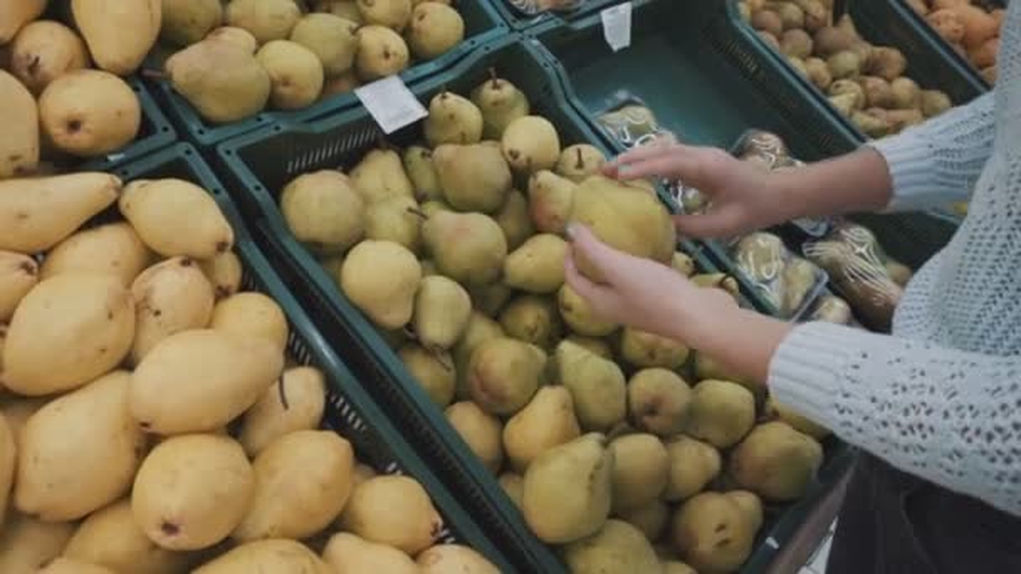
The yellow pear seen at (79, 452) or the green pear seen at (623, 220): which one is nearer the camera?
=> the yellow pear
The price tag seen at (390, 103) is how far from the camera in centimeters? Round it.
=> about 128 centimeters
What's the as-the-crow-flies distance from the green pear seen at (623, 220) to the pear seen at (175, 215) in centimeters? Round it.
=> about 34 centimeters
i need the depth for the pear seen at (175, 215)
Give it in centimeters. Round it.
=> about 103 centimeters
